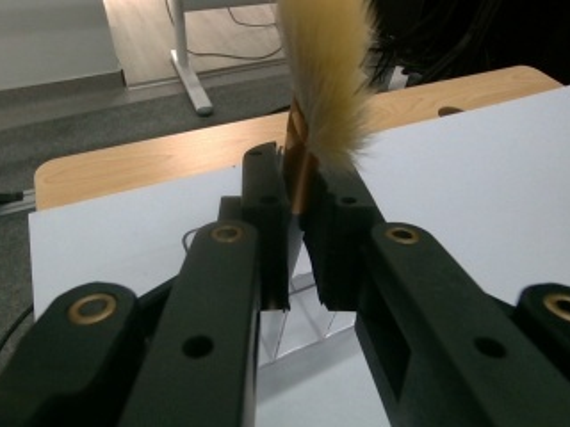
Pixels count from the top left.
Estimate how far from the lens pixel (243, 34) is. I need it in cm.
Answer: 196.3 centimetres
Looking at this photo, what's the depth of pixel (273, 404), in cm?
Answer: 26.5 centimetres
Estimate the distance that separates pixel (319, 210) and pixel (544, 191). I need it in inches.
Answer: 17.6 inches
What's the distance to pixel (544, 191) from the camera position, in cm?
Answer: 44.2 centimetres
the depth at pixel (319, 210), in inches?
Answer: 3.8 inches
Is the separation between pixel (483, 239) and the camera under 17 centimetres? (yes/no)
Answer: no
